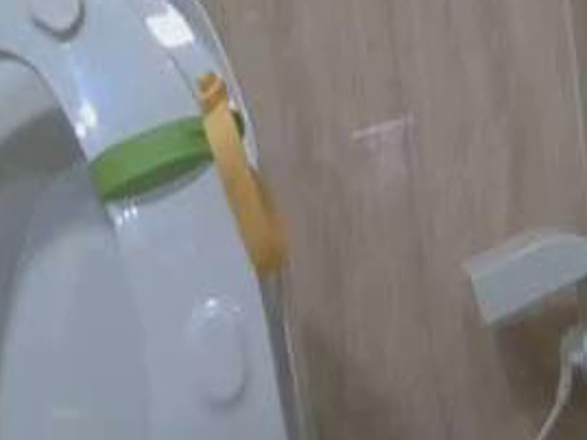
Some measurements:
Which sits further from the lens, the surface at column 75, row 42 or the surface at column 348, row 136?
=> the surface at column 348, row 136
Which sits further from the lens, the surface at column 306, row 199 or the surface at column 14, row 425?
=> the surface at column 306, row 199
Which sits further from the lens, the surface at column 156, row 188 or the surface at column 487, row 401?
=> the surface at column 487, row 401
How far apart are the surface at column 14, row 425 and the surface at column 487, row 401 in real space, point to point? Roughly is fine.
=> 43 cm
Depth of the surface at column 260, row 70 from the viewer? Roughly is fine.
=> 71 cm
